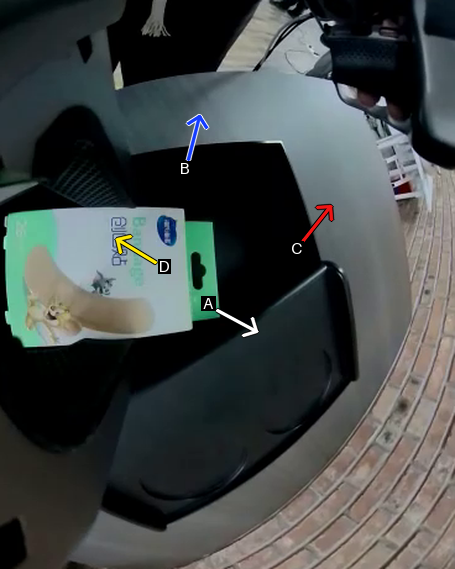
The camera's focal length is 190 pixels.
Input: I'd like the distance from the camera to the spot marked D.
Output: ~83mm
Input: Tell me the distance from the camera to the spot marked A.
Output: ~116mm
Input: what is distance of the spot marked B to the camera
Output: ~148mm
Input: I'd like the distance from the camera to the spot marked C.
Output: ~246mm
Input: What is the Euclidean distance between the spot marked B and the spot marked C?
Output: ~215mm
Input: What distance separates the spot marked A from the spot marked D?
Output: ~96mm
